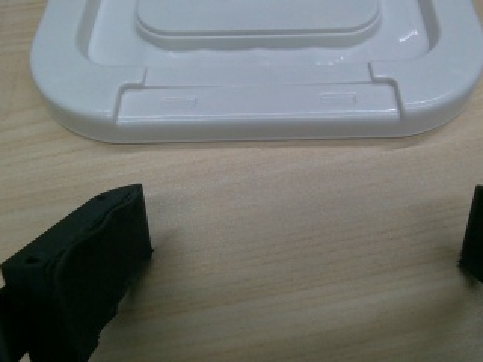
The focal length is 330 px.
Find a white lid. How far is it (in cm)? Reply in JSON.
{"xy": [258, 113], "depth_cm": 10.9}
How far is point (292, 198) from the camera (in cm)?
10.8
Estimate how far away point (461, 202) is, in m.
0.106
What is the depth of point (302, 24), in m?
0.125
